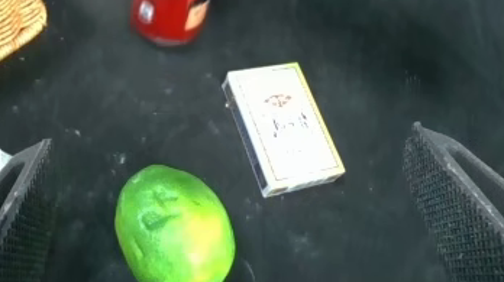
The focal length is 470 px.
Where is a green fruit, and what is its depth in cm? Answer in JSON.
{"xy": [173, 232], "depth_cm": 24.9}
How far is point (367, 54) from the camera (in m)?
0.419
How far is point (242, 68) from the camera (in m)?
0.379
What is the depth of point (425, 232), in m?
0.355
